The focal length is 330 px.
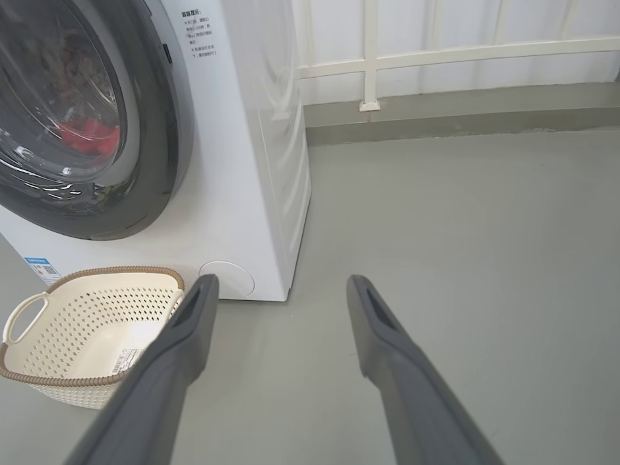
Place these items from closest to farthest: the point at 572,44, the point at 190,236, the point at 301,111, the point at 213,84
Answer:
the point at 213,84, the point at 190,236, the point at 301,111, the point at 572,44

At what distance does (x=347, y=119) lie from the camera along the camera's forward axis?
106.6cm

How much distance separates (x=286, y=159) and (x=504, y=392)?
1.539 ft

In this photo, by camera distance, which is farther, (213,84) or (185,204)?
(185,204)

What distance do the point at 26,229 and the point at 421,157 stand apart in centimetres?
97.4

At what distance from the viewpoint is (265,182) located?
45.3 cm

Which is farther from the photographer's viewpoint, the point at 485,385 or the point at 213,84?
the point at 485,385

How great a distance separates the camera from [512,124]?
100.3 cm

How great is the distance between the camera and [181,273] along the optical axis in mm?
577

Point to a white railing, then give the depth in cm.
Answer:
[444, 47], 104.4 cm

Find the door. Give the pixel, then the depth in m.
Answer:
(161, 126), 0.352 m

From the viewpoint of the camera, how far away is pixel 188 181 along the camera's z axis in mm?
441

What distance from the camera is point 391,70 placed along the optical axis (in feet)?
3.73

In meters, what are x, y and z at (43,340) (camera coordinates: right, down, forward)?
(-0.454, 0.186, 0.495)

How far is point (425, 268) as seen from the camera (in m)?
0.65

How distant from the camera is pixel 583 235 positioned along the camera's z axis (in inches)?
26.43

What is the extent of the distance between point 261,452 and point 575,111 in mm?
1152

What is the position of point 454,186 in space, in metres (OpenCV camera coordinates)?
(0.353, -0.113, 0.842)

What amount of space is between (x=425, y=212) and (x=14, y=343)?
825 millimetres
